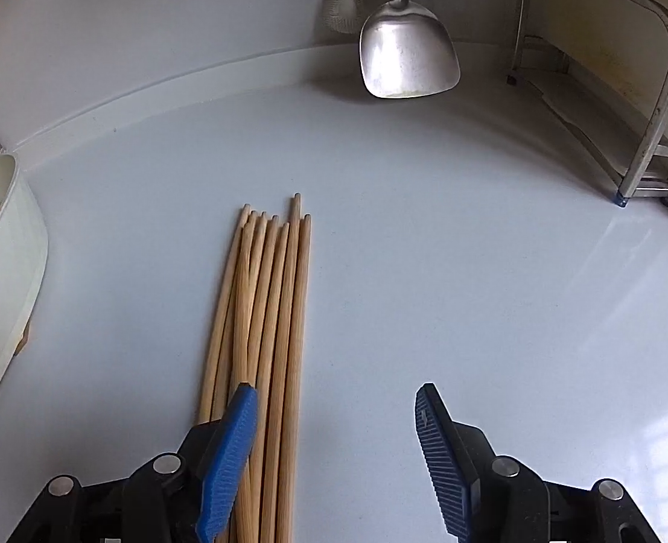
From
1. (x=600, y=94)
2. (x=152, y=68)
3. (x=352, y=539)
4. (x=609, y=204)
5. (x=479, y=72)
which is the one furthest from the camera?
(x=479, y=72)

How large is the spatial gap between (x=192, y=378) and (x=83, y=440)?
0.259ft

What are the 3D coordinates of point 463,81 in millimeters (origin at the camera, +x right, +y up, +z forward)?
(141, 215, 358)

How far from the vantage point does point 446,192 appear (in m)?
0.245

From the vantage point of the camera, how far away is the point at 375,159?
27.2cm

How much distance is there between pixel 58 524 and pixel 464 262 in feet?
0.710

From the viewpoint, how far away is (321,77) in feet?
1.219

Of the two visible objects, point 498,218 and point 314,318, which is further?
point 498,218

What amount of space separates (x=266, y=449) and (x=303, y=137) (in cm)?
24.3

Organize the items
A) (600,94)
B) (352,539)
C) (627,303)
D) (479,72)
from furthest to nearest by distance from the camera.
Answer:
(479,72)
(600,94)
(627,303)
(352,539)

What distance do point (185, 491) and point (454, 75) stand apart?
36.8cm

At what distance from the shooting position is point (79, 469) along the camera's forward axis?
0.480ft

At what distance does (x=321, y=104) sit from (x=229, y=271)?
0.211 m

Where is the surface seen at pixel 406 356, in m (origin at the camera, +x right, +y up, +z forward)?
(0.036, -0.041, 0.176)

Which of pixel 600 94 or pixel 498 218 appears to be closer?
pixel 498 218

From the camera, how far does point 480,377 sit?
0.543 ft

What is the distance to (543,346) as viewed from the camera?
17.2cm

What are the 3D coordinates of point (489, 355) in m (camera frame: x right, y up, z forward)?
(0.079, -0.041, 0.172)

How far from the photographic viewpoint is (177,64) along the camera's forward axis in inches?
13.43

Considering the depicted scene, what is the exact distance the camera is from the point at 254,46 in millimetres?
343

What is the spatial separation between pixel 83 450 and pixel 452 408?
198 mm

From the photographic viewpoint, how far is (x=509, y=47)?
0.342 metres

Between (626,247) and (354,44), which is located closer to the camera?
(626,247)
